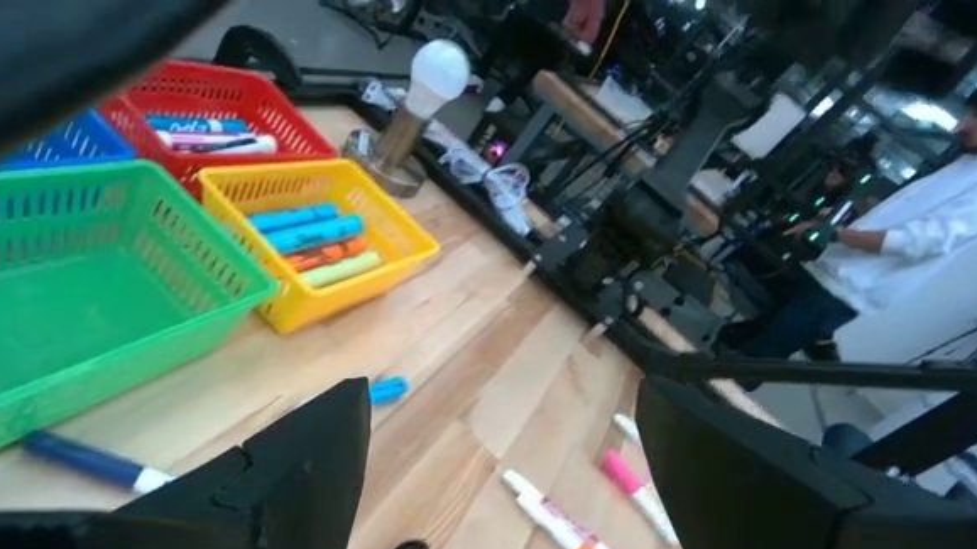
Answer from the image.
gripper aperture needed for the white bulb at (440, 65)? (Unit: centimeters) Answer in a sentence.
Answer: The width across the white bulb at (440, 65) works out to 5.6 centimeters.
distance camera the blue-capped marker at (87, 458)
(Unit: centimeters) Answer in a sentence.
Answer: The distance from the camera to the blue-capped marker at (87, 458) is 23.3 centimeters.
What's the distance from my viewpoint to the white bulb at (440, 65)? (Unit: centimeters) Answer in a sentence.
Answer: The estimated depth of the white bulb at (440, 65) from the camera is 53.9 centimeters.
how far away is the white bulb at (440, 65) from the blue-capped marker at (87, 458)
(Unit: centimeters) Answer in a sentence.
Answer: The estimated distance from the white bulb at (440, 65) to the blue-capped marker at (87, 458) is 45.5 centimeters.
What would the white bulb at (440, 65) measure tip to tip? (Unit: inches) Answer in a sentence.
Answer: The estimated length of the white bulb at (440, 65) is 3.2 inches.
